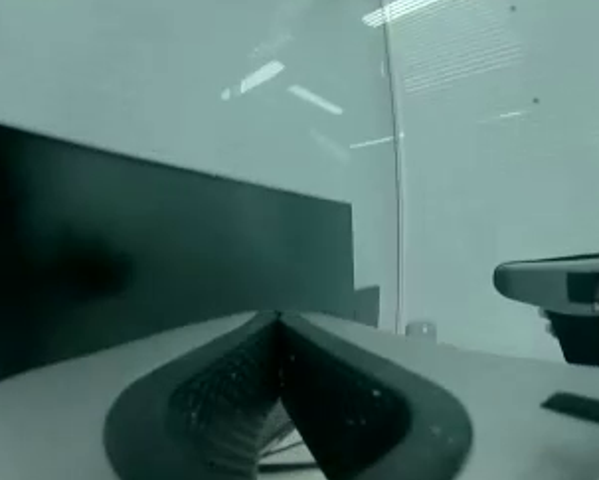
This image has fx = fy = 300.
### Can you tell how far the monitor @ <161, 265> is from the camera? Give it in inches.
10.2 in or so.

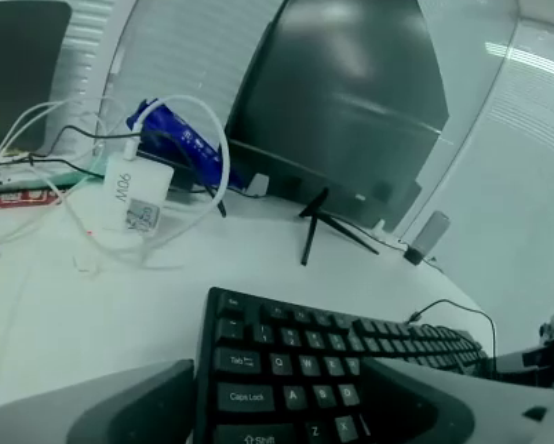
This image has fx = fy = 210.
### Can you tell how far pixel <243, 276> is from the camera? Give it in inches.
8.6 in or so.

